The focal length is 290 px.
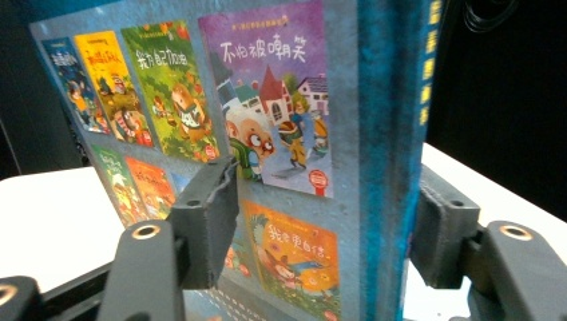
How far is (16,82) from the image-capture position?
1.164 meters

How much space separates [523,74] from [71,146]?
1.990 meters

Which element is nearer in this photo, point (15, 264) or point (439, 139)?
point (15, 264)

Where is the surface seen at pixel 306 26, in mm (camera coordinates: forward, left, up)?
(78, -6, 36)

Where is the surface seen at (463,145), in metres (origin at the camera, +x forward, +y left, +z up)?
(1.445, -0.896, 0.081)

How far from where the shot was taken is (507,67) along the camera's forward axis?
1.207 m

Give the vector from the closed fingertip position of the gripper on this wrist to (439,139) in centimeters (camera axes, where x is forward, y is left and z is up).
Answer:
(146.2, -83.5, 12.5)

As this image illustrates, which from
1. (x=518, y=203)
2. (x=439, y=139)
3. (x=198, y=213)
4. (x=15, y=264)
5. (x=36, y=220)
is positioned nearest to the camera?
(x=198, y=213)

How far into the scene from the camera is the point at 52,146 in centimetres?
132.5

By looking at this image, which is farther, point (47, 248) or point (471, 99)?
point (471, 99)

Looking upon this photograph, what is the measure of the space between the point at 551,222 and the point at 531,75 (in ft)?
3.284

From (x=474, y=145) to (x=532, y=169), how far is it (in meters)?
0.268

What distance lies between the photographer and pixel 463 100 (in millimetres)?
1409

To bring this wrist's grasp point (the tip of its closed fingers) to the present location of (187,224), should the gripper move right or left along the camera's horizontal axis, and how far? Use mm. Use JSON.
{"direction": "left", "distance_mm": 33}

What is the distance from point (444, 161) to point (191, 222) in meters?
0.620

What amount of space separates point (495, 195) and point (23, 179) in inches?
30.67

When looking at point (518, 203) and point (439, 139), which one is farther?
point (439, 139)

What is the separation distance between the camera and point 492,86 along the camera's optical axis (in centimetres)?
127.2

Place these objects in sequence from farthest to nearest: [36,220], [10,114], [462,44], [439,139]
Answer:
[439,139]
[462,44]
[10,114]
[36,220]

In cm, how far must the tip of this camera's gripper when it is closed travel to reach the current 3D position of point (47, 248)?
39.3

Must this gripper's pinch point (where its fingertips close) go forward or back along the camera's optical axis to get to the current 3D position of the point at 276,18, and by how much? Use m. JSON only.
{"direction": "back", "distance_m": 0.033}

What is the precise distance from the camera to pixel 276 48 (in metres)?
0.079

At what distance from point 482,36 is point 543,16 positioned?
226 millimetres

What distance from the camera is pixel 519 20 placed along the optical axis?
115.0 centimetres

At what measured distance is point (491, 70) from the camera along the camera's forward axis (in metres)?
1.268

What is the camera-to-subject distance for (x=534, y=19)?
110.6 centimetres

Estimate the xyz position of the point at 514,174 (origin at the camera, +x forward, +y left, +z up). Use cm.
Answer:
(123.5, -98.6, -5.7)
